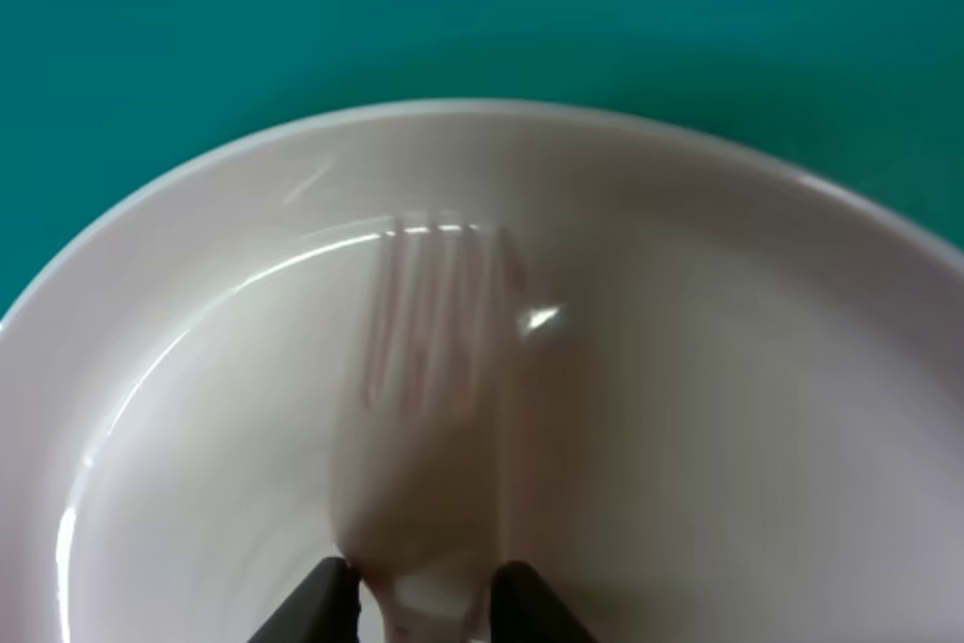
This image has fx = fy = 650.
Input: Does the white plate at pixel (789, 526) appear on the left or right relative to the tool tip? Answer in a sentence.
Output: Relative to the gripper, the white plate at pixel (789, 526) is on the right.
